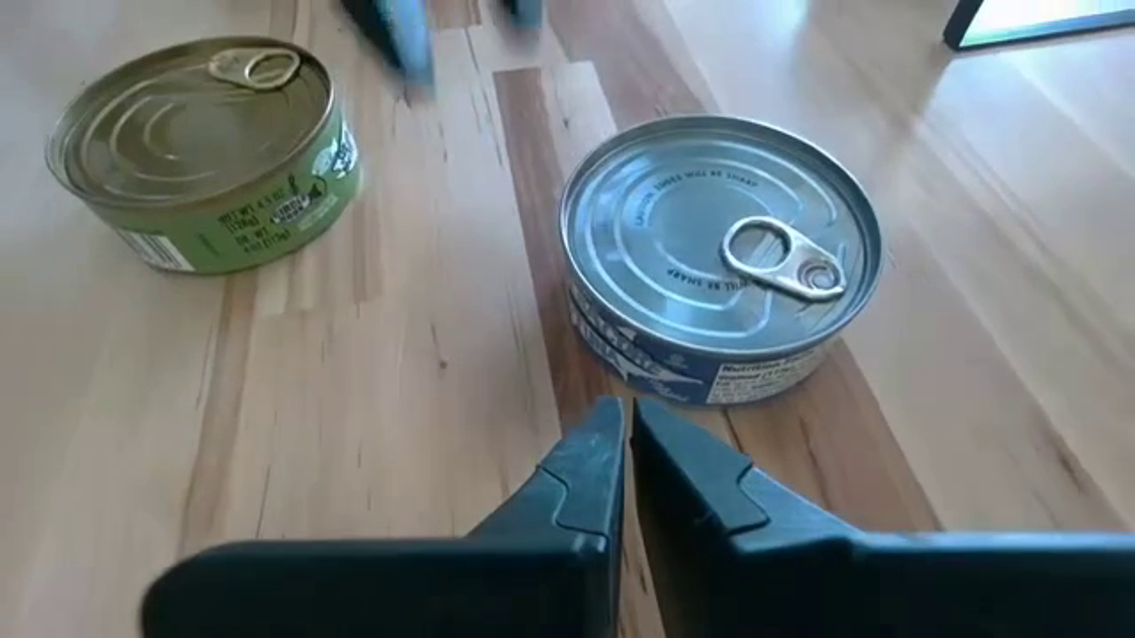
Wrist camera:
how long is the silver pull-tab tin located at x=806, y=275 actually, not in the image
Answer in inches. 1.2 in
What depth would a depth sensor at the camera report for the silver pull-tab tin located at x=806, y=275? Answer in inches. 5.7 in
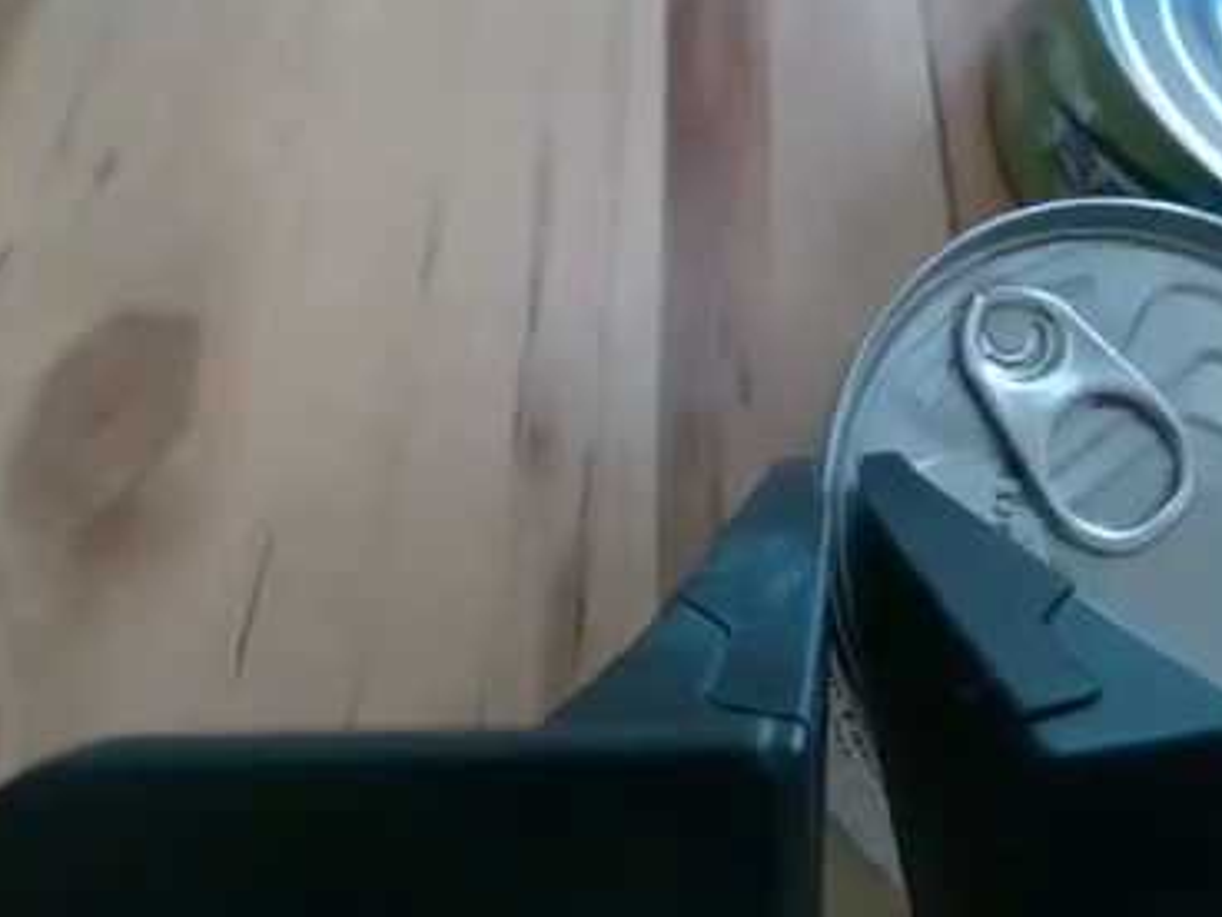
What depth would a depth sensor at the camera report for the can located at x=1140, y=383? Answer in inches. 4.9 in
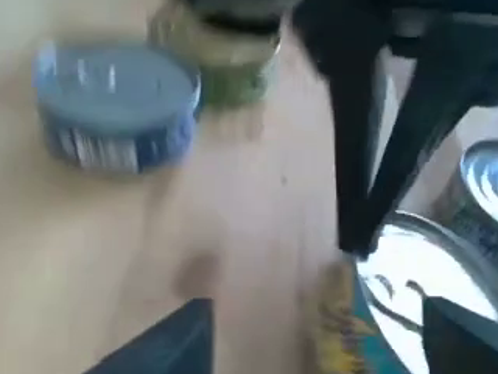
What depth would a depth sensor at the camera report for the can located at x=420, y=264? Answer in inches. 7.2 in
